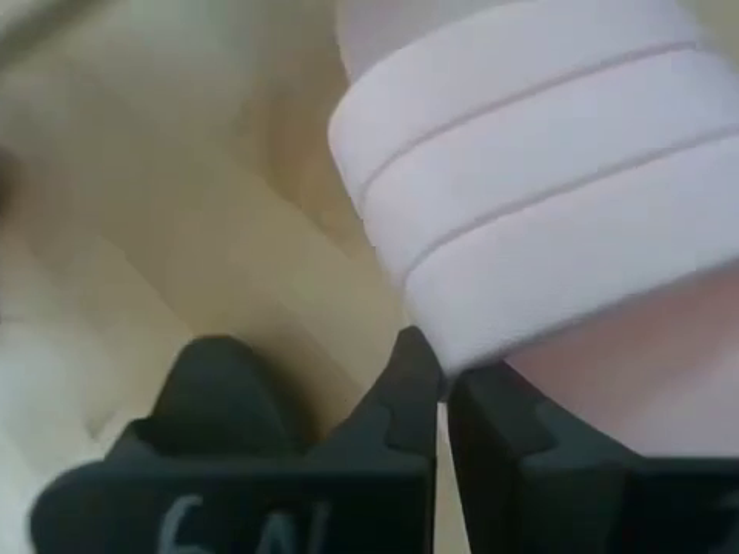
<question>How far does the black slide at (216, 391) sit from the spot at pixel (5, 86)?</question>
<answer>They're about 32.1 cm apart.</answer>
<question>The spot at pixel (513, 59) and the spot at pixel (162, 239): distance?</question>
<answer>Around 26.3 cm, point to point.</answer>
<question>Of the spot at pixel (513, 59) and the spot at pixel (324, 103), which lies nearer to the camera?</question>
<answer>The spot at pixel (513, 59) is the nearer one.</answer>
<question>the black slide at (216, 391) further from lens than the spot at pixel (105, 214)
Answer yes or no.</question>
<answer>no</answer>
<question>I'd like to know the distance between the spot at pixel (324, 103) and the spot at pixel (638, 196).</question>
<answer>It comes to 22.1 cm.</answer>
